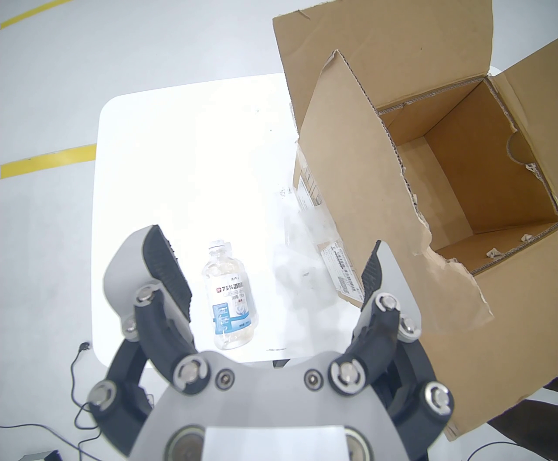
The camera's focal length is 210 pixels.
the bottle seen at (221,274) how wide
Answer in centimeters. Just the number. 6.1
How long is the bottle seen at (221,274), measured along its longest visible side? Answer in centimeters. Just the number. 17.7
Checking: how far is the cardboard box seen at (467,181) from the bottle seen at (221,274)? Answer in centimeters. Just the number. 48.3
